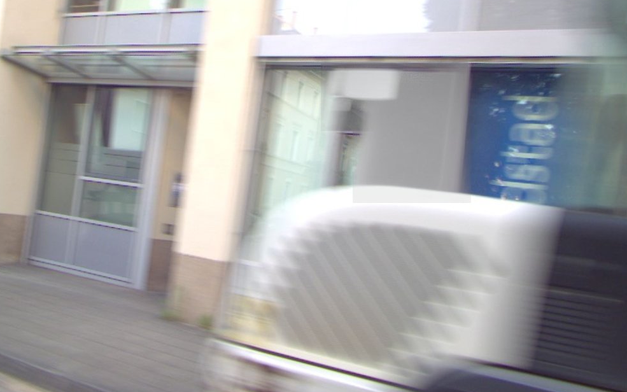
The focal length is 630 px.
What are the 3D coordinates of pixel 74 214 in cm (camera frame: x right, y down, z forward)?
(-427, 31, 1069)

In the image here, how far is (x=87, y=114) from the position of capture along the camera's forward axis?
34.6ft

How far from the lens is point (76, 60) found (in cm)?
893

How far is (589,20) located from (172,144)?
7.26 m

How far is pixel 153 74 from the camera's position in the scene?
8888 millimetres

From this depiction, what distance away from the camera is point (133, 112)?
9.22 metres

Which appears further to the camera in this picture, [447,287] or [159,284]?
[159,284]

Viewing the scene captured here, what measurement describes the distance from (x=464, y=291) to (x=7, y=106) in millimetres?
8874

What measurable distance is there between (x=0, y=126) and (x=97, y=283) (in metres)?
2.77

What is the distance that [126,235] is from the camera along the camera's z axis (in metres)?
9.08

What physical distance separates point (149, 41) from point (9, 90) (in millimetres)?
2306

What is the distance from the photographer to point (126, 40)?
30.7ft

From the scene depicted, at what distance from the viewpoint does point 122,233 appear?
29.9ft

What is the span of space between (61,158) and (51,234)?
1.37m

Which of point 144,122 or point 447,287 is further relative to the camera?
point 144,122

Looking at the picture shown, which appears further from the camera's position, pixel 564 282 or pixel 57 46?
pixel 57 46

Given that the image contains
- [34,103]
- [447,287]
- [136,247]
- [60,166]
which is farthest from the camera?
[60,166]

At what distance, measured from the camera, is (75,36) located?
974 cm

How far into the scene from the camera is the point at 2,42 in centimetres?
885

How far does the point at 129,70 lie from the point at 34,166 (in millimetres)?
2477

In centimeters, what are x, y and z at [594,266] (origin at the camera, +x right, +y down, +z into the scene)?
(76, 19, 191)

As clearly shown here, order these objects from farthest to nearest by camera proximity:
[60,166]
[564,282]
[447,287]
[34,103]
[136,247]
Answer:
[60,166] → [34,103] → [136,247] → [447,287] → [564,282]

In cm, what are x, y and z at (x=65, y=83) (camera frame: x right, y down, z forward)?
(-397, -175, 954)
